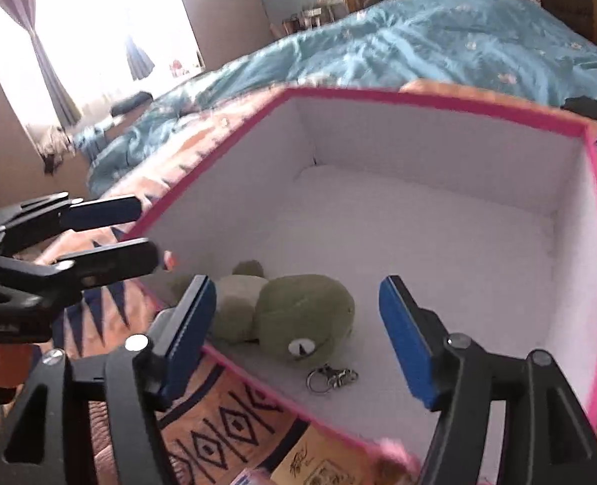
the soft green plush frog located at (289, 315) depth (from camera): 17.7cm
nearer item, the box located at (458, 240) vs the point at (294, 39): the box located at (458, 240)
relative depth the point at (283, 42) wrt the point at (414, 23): 19.0cm
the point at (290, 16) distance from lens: 215.7cm
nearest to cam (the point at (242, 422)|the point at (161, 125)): the point at (242, 422)
